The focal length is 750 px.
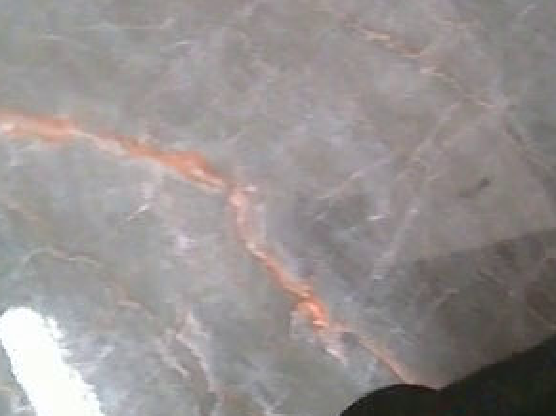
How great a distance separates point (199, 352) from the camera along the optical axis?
202 mm

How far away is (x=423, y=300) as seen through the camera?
0.654 ft

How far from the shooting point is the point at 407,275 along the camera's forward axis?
20.0 centimetres

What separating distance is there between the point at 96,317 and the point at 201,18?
0.09 metres

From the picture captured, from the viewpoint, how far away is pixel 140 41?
8.10 inches

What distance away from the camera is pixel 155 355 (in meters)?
0.20

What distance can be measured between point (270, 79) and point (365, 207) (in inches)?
1.69

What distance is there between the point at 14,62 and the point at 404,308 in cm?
12.3

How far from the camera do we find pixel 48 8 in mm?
207

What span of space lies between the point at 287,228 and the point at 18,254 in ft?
0.23

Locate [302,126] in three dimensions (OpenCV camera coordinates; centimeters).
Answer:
(0.7, -2.2, 20.3)

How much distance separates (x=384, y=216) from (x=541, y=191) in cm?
4.3

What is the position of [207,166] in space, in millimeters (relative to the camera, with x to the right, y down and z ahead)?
(-18, -11, 204)

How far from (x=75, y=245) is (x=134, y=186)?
2.2cm

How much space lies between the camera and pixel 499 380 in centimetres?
19.8

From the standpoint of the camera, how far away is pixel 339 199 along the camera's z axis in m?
0.20

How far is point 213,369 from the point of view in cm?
20.1

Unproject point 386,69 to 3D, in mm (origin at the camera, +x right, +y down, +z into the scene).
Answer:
(30, -37, 202)
